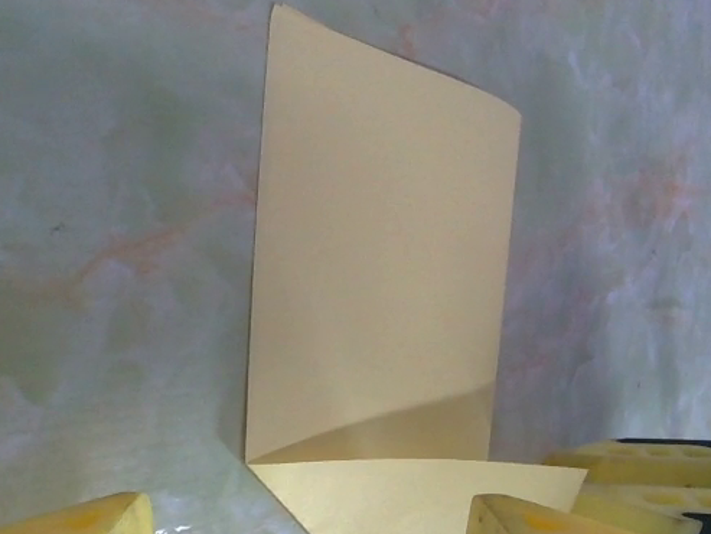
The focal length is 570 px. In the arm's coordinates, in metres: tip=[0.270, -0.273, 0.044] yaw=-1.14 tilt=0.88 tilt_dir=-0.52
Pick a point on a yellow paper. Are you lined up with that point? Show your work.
Yellow paper: pixel (391, 158)
Where the gripper would land if lowered vertically: (206, 447)
Error right in the picture ≈ 0.056 m
Error up in the picture ≈ 0.068 m
Picture right, in the arm's axes = (cos(yaw), sin(yaw)) = (cos(-1.14), sin(-1.14)) = (0.418, -0.909)
Picture up, in the arm's axes = (-sin(yaw), cos(yaw)) = (0.909, 0.418)
Move = error right * picture right + error up * picture up = 0.056 * (0.418, -0.909) + 0.068 * (0.909, 0.418) = (0.085, -0.022) m
New position = tip + move = (0.270, -0.273) + (0.085, -0.022) = (0.355, -0.295) m
Length of the move = sqrt(0.085^2 + (-0.022)^2) = 0.088 m
Lined up (within 0.02 m)? 0.088 >= 0.02, so no
